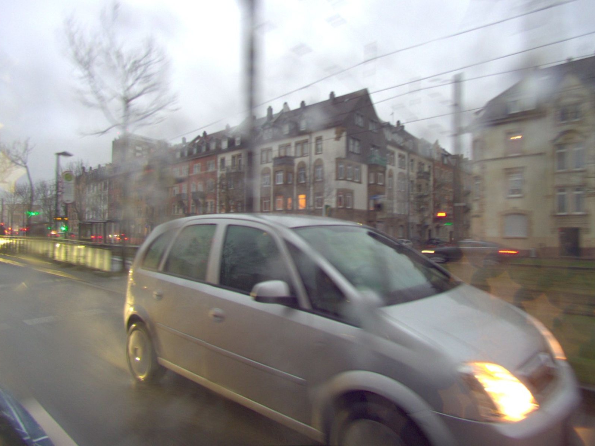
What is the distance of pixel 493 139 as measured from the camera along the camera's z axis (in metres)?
33.8

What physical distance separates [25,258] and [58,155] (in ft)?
18.6

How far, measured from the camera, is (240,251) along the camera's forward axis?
4.01m

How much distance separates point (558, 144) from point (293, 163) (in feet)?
99.1

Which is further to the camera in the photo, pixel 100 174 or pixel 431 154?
pixel 431 154

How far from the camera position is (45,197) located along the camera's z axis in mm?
52615

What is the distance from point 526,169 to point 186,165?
5557 cm

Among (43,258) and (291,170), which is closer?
(43,258)

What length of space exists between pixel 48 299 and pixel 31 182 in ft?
52.3

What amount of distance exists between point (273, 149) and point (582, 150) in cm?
3623

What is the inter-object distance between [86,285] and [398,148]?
5224cm

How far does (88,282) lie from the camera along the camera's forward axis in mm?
10875

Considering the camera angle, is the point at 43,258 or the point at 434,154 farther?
the point at 434,154

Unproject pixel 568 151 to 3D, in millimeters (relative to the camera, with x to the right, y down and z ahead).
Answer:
(22259, -5676, 29971)

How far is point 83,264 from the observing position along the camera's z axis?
42.8ft

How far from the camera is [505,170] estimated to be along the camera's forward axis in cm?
3303

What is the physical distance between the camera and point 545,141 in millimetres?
30892

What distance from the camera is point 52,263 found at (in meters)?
15.1

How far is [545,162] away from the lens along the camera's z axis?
30886 mm

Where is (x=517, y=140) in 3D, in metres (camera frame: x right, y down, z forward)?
(19.68, -7.17, 32.76)

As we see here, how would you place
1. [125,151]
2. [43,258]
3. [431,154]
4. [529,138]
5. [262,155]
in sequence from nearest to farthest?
[125,151], [43,258], [529,138], [262,155], [431,154]

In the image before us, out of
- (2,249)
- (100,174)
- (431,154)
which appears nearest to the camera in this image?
(2,249)

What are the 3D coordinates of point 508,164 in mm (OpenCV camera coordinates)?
(18981, -5159, 32915)
